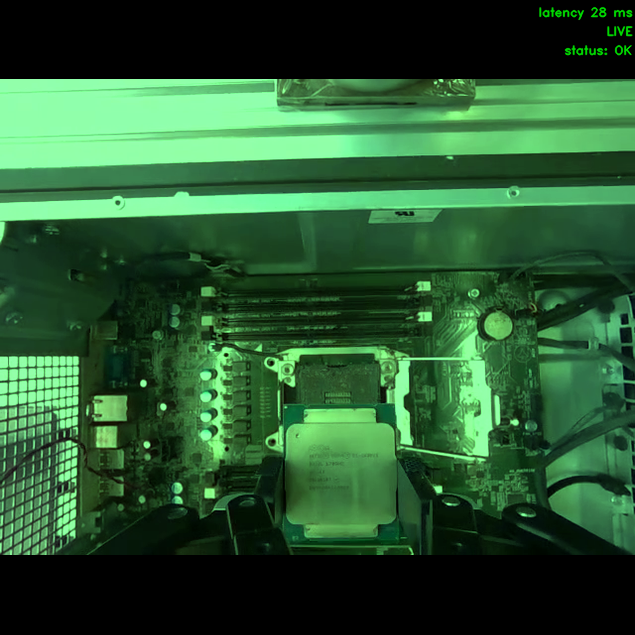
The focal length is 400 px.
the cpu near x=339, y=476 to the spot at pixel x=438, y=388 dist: 0.15 m
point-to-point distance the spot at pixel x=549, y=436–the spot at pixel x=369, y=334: 0.15 m
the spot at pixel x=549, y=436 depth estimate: 0.29 m
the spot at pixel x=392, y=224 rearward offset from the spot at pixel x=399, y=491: 0.04 m
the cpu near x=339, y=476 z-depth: 0.15 m
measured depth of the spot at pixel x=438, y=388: 0.28 m
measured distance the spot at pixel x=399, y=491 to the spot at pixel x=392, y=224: 0.12 m
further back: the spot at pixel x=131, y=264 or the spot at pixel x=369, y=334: the spot at pixel x=369, y=334
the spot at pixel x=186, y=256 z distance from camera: 0.24 m
